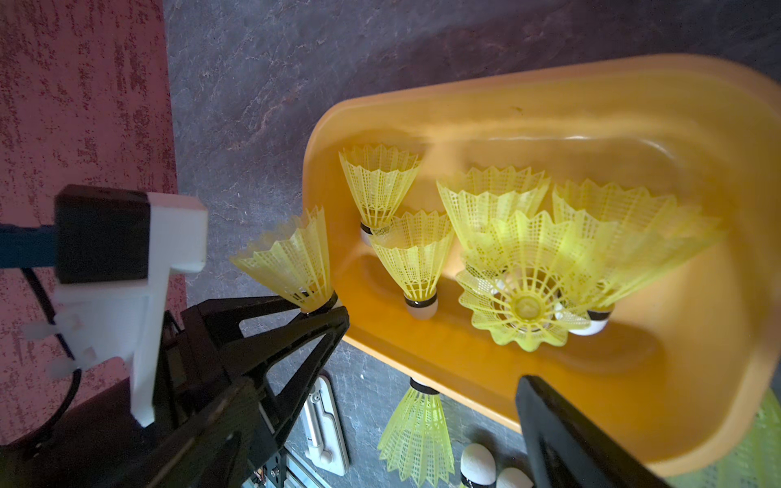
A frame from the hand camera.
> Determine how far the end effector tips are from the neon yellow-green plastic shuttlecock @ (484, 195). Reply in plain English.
About 10.1 centimetres straight-line.
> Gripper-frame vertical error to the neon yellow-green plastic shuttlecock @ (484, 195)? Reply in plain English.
The gripper should go 4.2 centimetres up.
